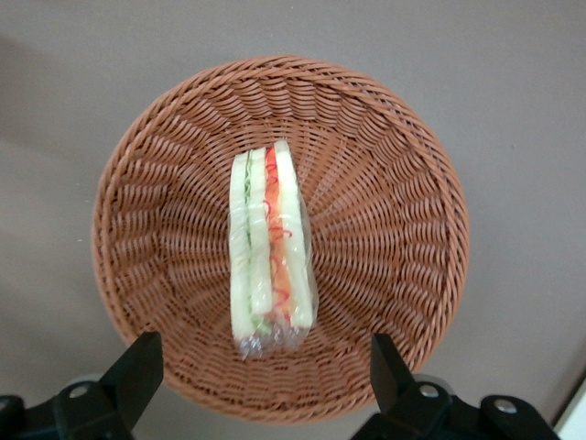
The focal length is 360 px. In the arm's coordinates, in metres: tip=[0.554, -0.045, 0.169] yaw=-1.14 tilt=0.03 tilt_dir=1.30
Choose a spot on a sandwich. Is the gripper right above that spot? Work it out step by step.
Sandwich: pixel (273, 247)
Where the gripper would land: (276, 303)
Offset right in the image ≈ -0.003 m
Offset up in the image ≈ 0.029 m
Image right, in the arm's axes = (cos(yaw), sin(yaw)) = (cos(-1.14), sin(-1.14)) = (0.418, -0.909)
Image up, in the arm's axes = (-sin(yaw), cos(yaw)) = (0.909, 0.418)
Move = offset right × image right + offset up × image up = -0.003 × (0.418, -0.909) + 0.029 × (0.909, 0.418) = (0.025, 0.015) m
Goal = tip + move = (0.554, -0.045) + (0.025, 0.015) = (0.579, -0.030) m
Distance to move = √(0.025² + 0.015²) = 0.029 m
Lined up (within 0.02 m)? 0.029 ≥ 0.02, so no
